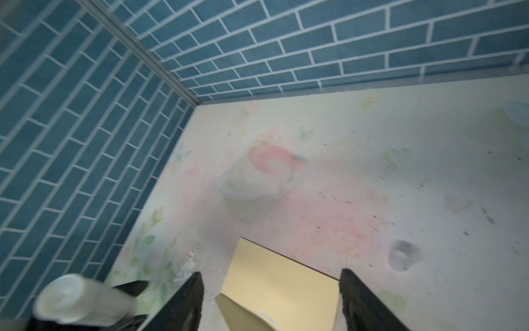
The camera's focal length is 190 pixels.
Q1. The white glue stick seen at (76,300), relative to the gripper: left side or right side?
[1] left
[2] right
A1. 1

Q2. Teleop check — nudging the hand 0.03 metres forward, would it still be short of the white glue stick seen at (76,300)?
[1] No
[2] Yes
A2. 1

